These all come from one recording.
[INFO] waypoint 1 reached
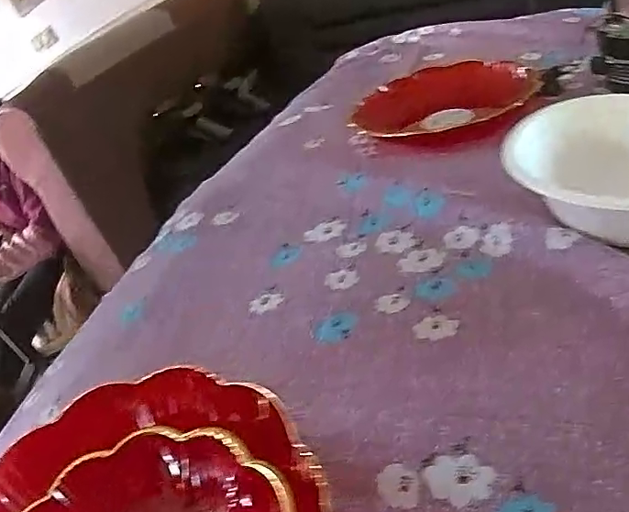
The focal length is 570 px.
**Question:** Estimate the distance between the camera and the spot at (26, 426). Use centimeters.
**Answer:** 33 cm.

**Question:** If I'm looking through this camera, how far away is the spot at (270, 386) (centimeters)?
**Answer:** 28 cm.

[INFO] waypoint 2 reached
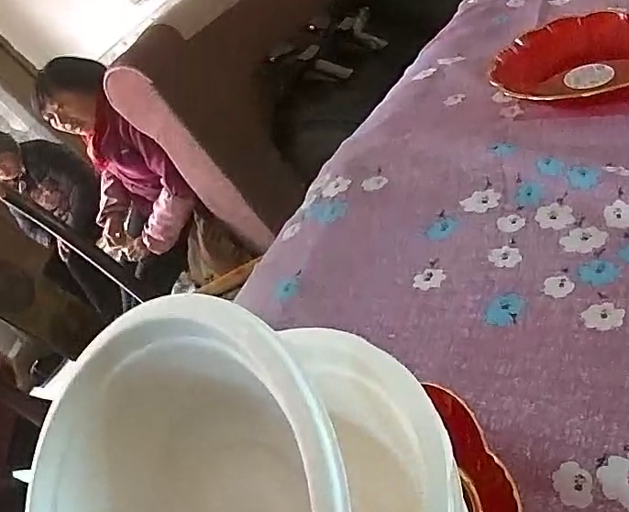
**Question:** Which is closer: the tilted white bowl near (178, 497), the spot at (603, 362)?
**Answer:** The tilted white bowl near (178, 497).

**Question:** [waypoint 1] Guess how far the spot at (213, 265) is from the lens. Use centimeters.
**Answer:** 40 cm.

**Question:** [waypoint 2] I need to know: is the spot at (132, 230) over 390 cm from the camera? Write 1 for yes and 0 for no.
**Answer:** 0

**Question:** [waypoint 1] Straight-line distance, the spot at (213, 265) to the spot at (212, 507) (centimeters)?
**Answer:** 21 cm.

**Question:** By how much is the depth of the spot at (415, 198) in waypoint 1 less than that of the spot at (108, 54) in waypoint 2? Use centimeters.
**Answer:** 244 cm.

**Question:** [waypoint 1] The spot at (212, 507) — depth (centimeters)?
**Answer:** 21 cm.

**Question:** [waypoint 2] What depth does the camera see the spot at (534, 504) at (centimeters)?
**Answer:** 20 cm.

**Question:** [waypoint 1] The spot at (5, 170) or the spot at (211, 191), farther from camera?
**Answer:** The spot at (5, 170).

